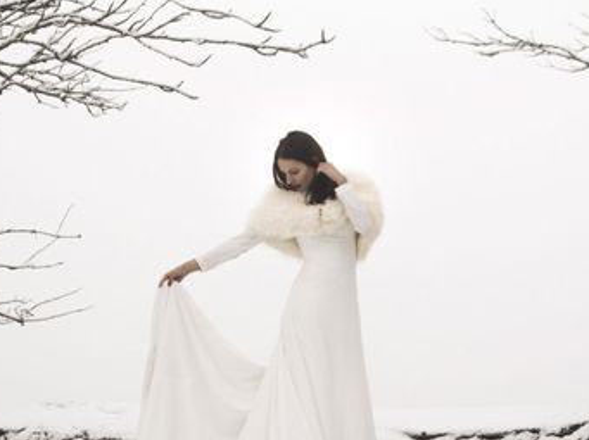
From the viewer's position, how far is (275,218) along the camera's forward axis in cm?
527

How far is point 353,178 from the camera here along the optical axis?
17.4 feet

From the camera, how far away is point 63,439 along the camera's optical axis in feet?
20.2

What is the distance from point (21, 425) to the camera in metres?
6.27

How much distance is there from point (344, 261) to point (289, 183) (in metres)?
0.61

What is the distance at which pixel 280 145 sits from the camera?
17.2 feet

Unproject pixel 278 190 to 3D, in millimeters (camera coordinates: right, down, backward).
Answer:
(-104, -195, -5378)

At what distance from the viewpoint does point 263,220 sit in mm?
5332

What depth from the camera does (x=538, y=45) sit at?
7312 millimetres

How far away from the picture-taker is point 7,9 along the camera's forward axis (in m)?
5.75

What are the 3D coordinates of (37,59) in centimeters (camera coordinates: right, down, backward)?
(-193, -120, -605)

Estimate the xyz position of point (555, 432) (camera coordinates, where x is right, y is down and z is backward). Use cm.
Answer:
(183, 149, -586)

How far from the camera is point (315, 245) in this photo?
526 cm
